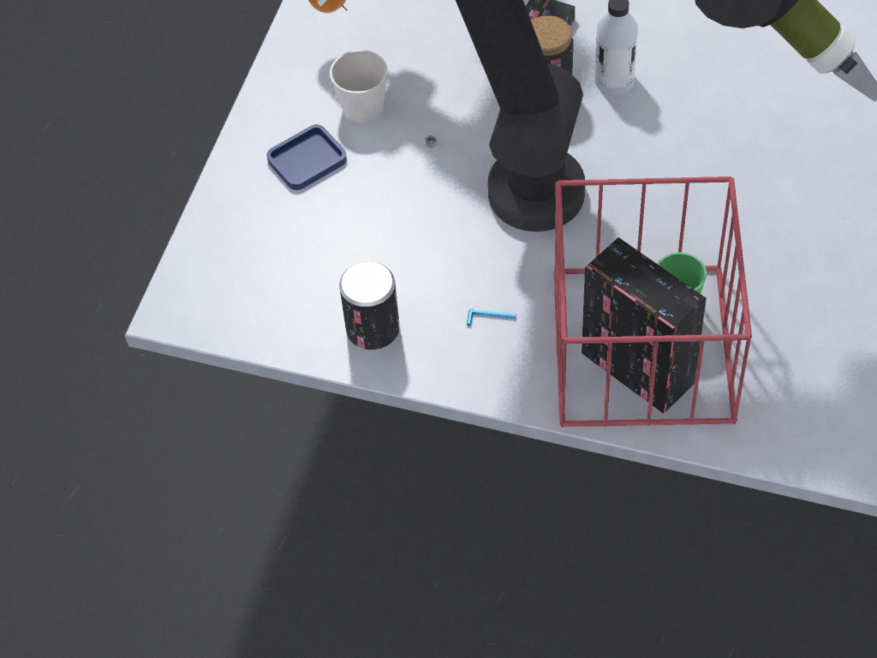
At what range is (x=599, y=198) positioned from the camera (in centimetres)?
237.0

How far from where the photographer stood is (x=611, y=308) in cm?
229.2

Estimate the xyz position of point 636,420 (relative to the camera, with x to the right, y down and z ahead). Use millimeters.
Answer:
(259, 119, 2360)

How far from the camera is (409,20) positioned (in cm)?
280.1

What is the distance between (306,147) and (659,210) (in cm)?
52.8

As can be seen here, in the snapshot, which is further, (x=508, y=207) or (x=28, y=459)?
(x=28, y=459)

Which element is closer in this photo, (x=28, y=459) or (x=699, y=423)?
(x=699, y=423)

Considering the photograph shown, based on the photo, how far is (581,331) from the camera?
8.052 ft

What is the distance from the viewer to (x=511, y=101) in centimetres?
238.1

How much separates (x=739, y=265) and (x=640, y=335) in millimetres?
152

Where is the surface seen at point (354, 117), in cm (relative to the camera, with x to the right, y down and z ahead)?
(-12.5, -31.3, 267.5)

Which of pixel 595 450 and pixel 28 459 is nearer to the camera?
pixel 595 450

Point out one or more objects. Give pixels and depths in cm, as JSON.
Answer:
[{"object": "hex key", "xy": [487, 314], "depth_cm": 247.2}, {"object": "box", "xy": [641, 310], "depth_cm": 223.9}]

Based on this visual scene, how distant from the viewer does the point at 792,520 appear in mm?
3080

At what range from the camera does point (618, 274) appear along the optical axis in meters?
2.26

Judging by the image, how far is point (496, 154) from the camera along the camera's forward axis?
8.040 ft

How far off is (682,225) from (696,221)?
14.2 centimetres

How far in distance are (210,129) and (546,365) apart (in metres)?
1.43
